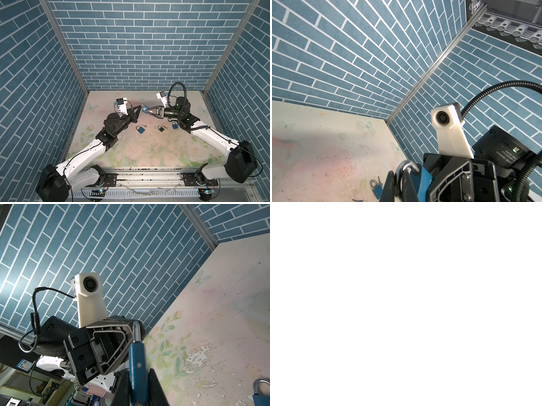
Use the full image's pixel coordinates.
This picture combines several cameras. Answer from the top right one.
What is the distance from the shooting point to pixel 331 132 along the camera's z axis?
458 mm

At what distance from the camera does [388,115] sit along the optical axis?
91.4cm

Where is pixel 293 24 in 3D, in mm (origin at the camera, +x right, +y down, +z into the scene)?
(-328, -208, 319)

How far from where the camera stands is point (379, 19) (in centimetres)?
45.3

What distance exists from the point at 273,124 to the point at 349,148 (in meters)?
0.26

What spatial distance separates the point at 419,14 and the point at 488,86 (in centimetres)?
50.0

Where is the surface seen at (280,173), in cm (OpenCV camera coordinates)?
(-33.1, 17.5, 25.4)

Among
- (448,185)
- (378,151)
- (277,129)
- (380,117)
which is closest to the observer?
(448,185)

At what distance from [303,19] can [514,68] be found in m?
0.90

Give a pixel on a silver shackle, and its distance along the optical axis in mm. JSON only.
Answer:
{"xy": [406, 165], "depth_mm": 96}

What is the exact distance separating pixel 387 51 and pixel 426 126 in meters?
0.51

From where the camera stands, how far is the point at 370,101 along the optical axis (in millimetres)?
688

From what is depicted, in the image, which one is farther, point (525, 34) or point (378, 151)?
point (525, 34)

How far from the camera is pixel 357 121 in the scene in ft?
2.10

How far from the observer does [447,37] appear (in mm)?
765

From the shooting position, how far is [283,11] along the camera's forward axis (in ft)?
0.98

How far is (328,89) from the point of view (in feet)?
1.61

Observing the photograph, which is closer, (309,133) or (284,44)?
(284,44)
